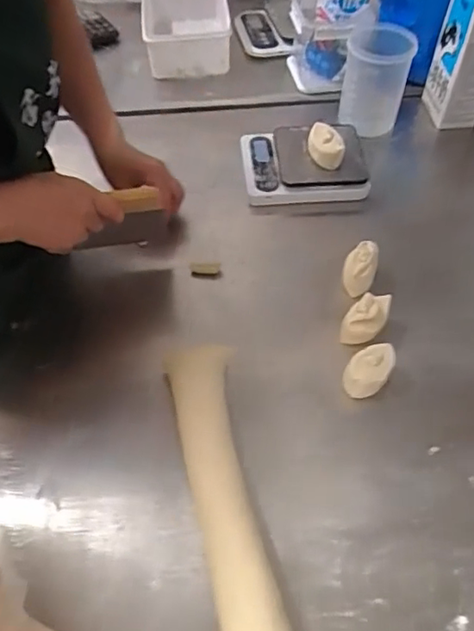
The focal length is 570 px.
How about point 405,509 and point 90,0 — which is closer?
point 405,509

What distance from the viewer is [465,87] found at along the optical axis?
83.2cm

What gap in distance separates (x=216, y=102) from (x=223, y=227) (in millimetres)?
282

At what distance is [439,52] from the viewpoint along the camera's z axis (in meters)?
0.87

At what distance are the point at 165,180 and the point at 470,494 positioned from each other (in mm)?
518

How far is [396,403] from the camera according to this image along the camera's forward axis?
620 millimetres

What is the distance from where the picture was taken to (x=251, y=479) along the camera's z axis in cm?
57.1

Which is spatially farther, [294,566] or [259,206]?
[259,206]

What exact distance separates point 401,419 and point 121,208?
0.38 m

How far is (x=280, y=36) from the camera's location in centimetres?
98.4

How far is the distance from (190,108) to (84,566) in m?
0.70

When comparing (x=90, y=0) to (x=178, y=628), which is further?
(x=90, y=0)

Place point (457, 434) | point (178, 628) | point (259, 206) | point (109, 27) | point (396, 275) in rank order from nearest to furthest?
point (178, 628)
point (457, 434)
point (396, 275)
point (259, 206)
point (109, 27)

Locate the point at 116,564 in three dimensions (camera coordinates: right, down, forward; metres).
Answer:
(-0.111, 0.231, 0.533)

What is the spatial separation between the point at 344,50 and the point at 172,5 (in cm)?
35.2

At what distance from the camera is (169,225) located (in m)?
0.76

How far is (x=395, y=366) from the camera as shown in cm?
63.3

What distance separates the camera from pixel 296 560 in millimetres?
528

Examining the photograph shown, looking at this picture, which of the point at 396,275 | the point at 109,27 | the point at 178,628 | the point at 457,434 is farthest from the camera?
the point at 109,27

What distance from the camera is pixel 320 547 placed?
1.753ft

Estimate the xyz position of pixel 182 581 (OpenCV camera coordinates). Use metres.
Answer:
(-0.050, 0.243, 0.523)

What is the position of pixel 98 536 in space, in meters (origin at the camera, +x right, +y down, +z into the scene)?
(-0.131, 0.209, 0.543)

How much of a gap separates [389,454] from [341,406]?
2.74 inches
